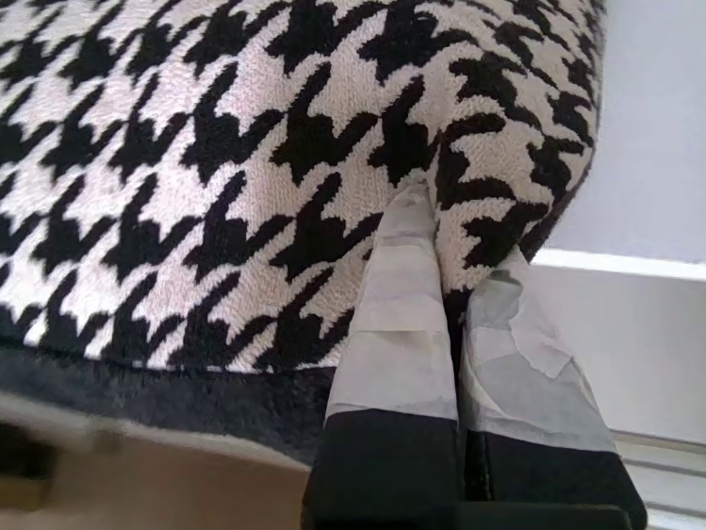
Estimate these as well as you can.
What's the camera depth reading for the point at (355,182)? Answer in centimeters.
=> 16.3cm or so.
Give me the range from the camera to the point at (484,116). Answer in centimeters.
=> About 14.3cm from the camera.
Depth to the point at (229,140), please. Answer in centimeters.
=> It's 17.2cm away.
